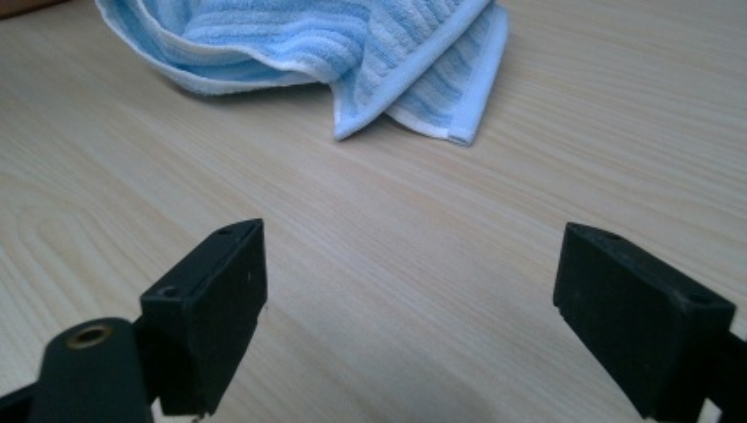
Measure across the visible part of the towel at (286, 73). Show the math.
Actual span ≈ 18.9 cm
Edges: (162, 73), (495, 73)
Span in the image = 495 - 162 = 333 px
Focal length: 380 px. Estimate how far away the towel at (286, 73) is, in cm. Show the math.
Distance from the camera = focal length · actual span / span in the image = 380 · 18.9 / 333 = 21.6 cm
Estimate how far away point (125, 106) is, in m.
0.222
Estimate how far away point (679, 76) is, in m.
0.260
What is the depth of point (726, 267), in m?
0.160
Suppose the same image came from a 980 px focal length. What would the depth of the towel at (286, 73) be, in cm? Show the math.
Distance from the camera = focal length · actual span / span in the image = 980 · 18.9 / 333 = 55.6 cm
